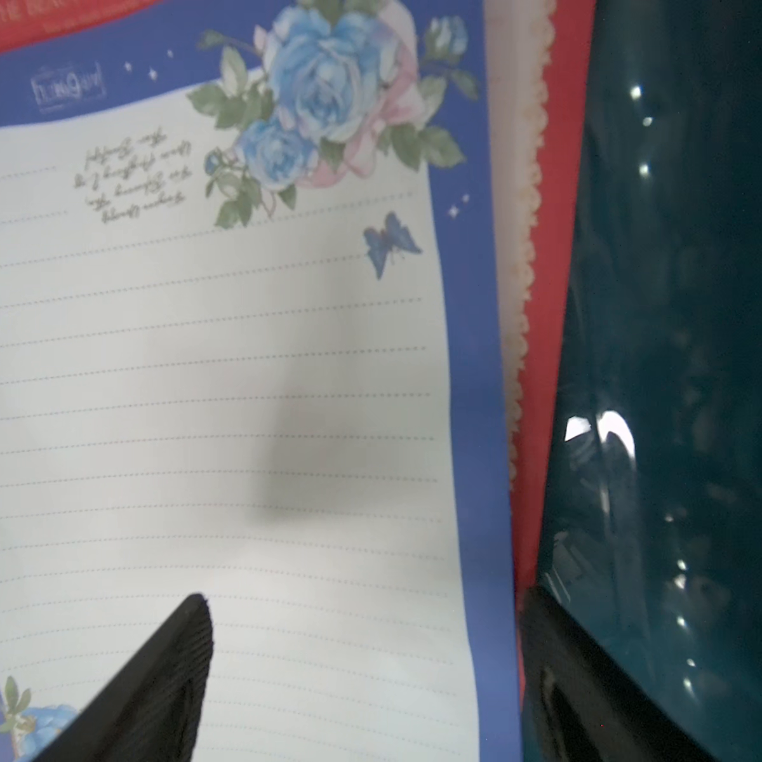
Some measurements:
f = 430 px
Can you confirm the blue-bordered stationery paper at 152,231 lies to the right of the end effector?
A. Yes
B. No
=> B. No
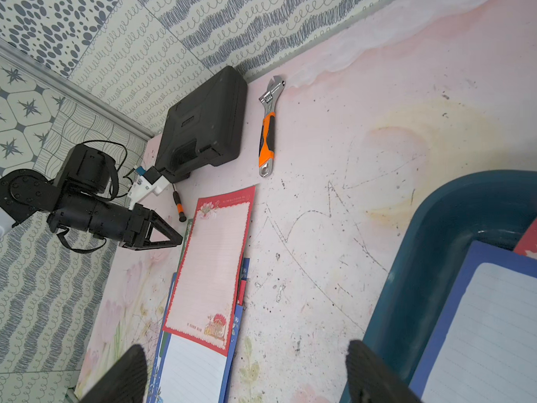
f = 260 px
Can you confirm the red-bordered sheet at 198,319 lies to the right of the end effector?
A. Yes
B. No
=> B. No
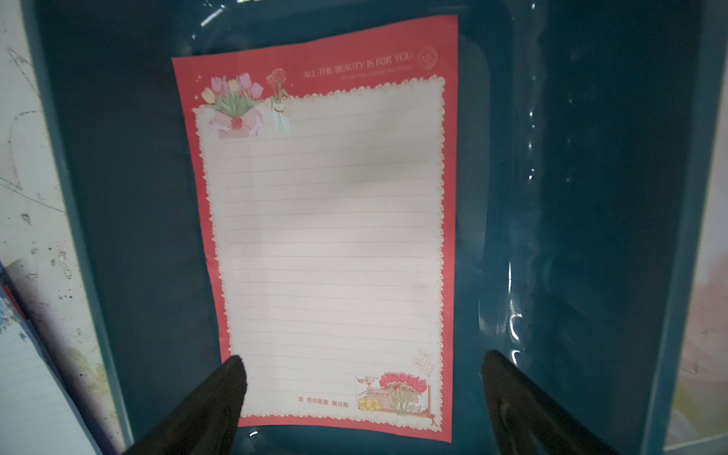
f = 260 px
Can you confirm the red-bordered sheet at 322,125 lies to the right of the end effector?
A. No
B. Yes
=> A. No
